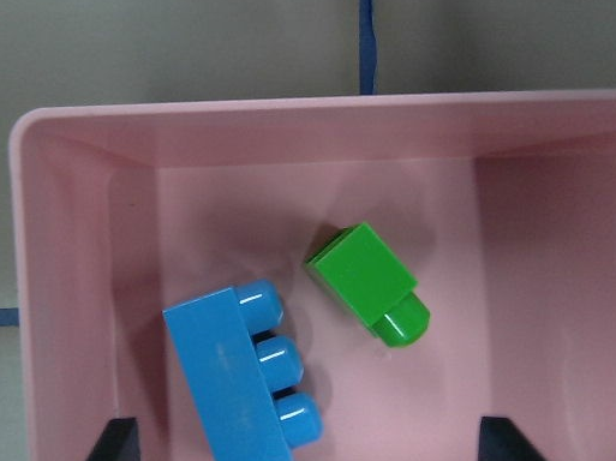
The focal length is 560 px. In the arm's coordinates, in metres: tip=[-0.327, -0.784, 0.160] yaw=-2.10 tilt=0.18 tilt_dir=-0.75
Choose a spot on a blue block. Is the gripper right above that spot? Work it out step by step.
Blue block: at (244, 385)
Going straight down, the gripper lands at: (286, 352)
Offset right in the image ≈ -0.022 m
Offset up in the image ≈ -0.016 m
Image right, in the arm's axes = (cos(yaw), sin(yaw)) = (cos(-2.10), sin(-2.10)) = (-0.505, -0.863)
Image up, in the arm's axes = (-sin(yaw), cos(yaw)) = (0.863, -0.505)
Move = offset right × image right + offset up × image up = -0.022 × (-0.505, -0.863) + (-0.016) × (0.863, -0.505) = (-0.003, 0.027) m
New position = tip + move = (-0.327, -0.784) + (-0.003, 0.027) = (-0.330, -0.757) m
Distance to move = √((-0.003)² + 0.027²) = 0.027 m
Lined up (within 0.02 m)? 0.027 ≥ 0.02, so no
